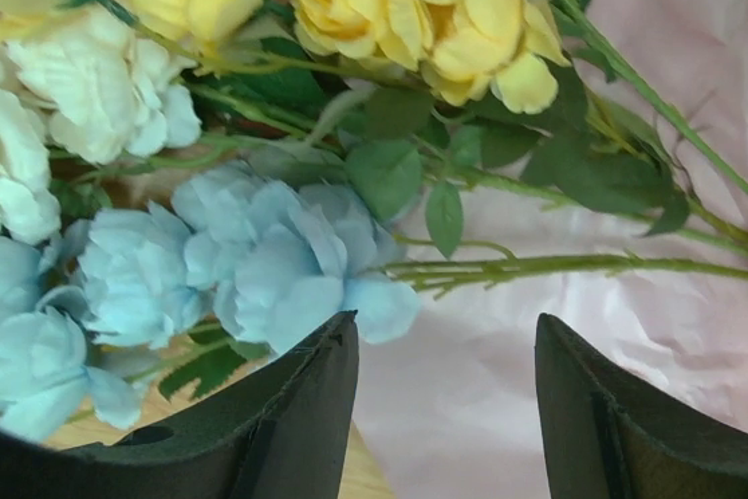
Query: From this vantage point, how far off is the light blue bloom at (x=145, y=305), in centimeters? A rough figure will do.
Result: 19 centimeters
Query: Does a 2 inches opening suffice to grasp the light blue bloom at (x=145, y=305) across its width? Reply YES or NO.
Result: YES
